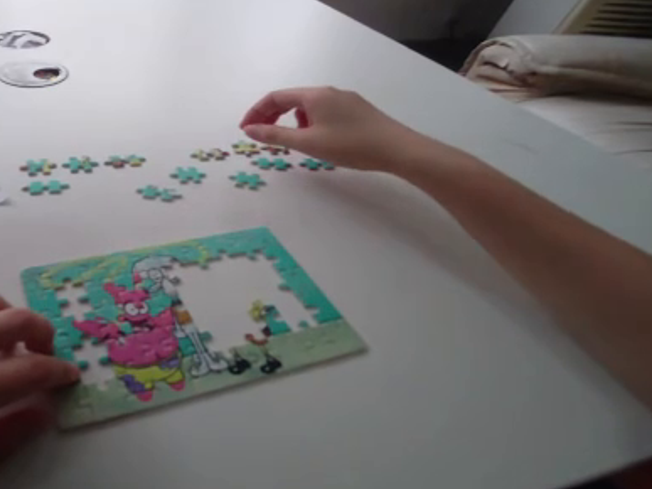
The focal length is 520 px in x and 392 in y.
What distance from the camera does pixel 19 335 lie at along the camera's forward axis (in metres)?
0.20

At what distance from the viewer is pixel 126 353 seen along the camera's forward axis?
0.25 m

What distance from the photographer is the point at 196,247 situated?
0.31 m

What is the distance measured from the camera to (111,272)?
27.8 centimetres

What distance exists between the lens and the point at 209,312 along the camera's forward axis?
0.930 ft

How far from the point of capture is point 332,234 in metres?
0.36

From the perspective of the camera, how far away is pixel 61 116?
3.561 ft

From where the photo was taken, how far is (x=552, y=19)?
1.76 metres

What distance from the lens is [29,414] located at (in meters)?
0.21

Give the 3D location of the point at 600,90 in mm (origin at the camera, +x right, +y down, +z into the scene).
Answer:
(672, -532, 1540)
